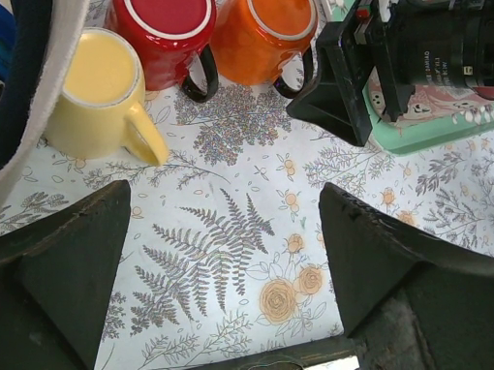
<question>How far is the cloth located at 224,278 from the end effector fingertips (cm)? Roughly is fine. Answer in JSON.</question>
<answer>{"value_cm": 22}</answer>
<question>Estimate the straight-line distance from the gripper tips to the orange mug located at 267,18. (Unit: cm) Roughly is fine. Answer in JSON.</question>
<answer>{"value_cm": 22}</answer>
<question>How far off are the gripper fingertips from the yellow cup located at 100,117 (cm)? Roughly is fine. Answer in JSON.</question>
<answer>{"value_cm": 13}</answer>
